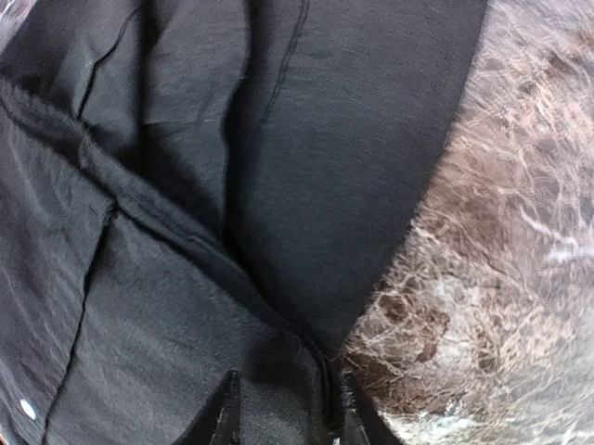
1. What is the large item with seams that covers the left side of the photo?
A piece of dark cloth, apparently a garment
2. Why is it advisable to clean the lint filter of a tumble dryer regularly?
Cleaning the lint filter regularly keeps air flowing properly and reduces the risk of fire.
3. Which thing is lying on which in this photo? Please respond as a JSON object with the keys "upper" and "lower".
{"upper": "black fabric", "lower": "brown and white marbled surface"}
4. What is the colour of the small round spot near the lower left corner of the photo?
The small round spot is white.
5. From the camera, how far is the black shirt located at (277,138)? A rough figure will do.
Approximately 10 centimetres.
